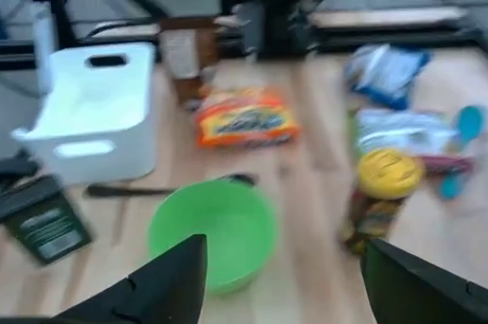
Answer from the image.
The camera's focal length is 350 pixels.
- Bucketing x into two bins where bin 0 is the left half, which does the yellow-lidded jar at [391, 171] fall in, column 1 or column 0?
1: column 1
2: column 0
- 1: column 1
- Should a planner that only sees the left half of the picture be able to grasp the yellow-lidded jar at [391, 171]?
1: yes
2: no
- 2: no
